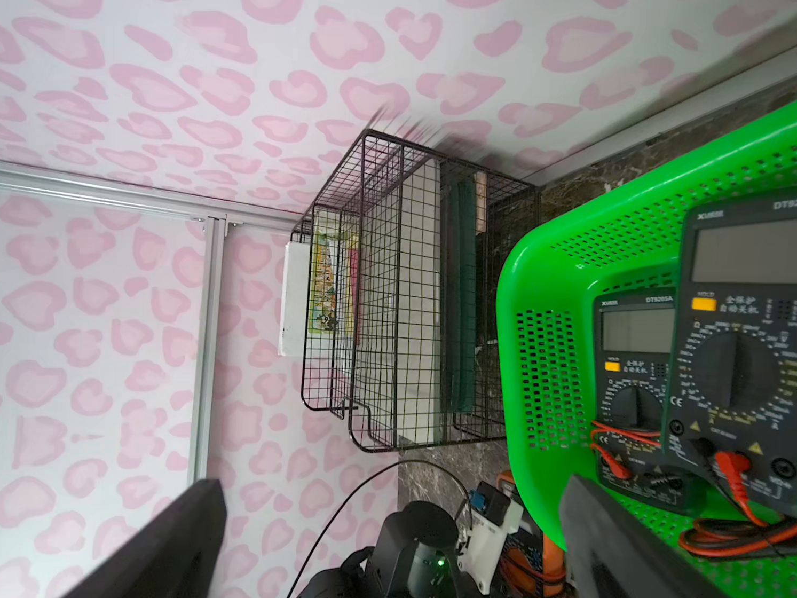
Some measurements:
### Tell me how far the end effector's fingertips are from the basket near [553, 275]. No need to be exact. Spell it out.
three hundred thirty-four millimetres

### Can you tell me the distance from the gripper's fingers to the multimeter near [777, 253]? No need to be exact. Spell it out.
two hundred fifty-eight millimetres

